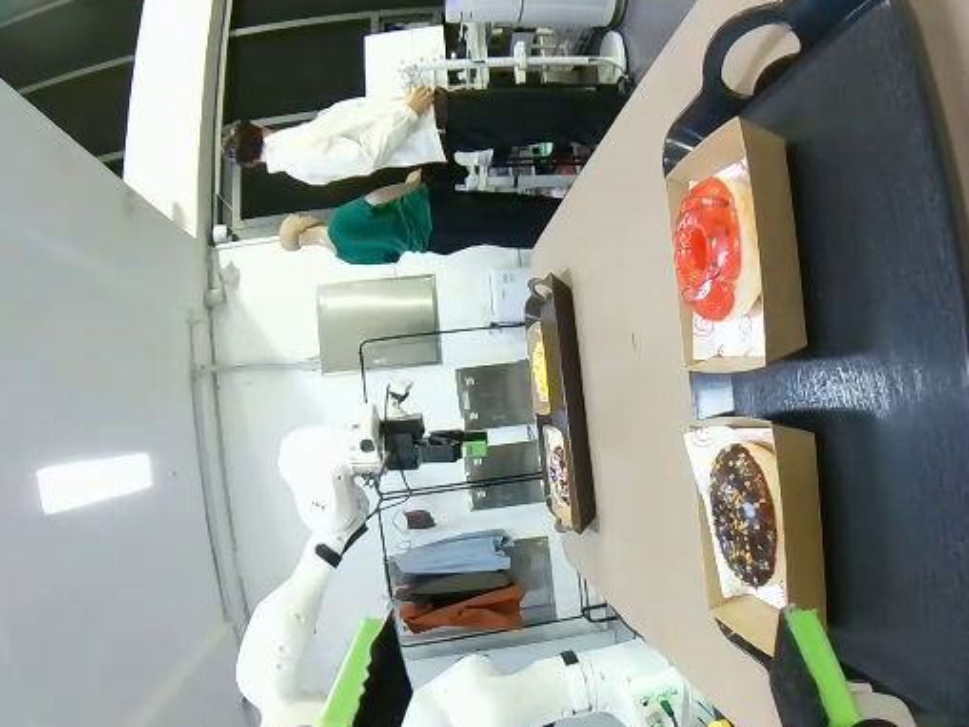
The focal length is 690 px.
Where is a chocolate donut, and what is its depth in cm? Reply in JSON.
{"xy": [743, 501], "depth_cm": 42.4}
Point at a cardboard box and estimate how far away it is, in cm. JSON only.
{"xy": [775, 334], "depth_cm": 37.9}
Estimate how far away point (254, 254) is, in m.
4.438
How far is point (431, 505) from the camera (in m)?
4.559
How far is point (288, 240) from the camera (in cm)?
307.5
